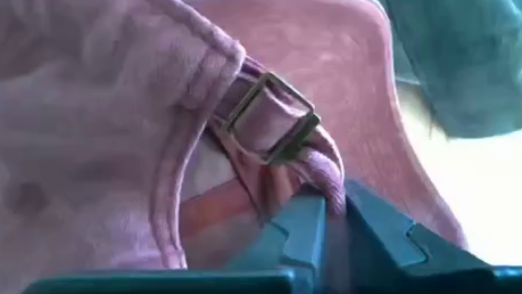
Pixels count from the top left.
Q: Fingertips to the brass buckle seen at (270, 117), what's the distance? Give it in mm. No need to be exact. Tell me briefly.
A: The brass buckle seen at (270, 117) is 32 mm away.
